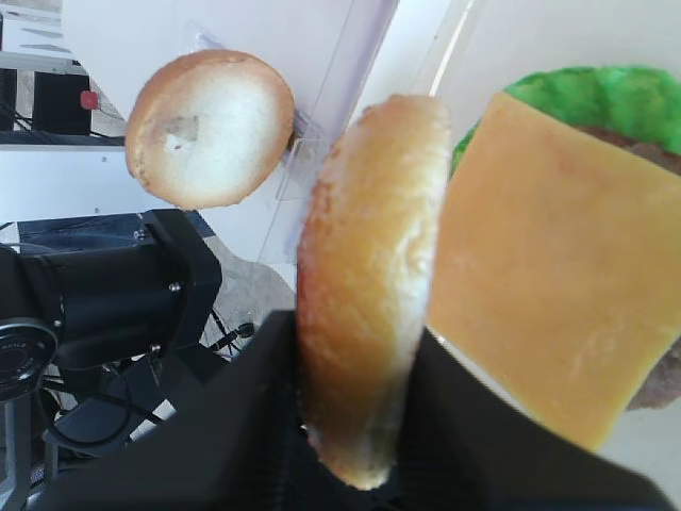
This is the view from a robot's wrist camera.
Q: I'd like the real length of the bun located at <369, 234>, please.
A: about 7.9 centimeters
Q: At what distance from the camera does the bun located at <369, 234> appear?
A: about 8.9 centimeters
